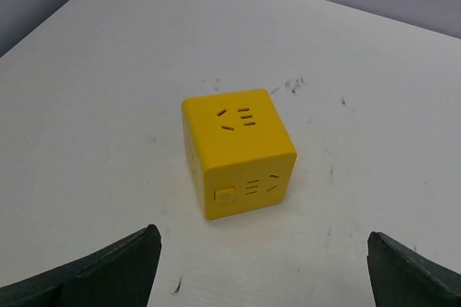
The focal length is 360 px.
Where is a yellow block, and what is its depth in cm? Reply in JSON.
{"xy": [239, 150], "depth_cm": 21.3}
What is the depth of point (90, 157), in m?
0.27
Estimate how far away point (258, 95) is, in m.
0.24
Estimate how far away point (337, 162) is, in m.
0.30
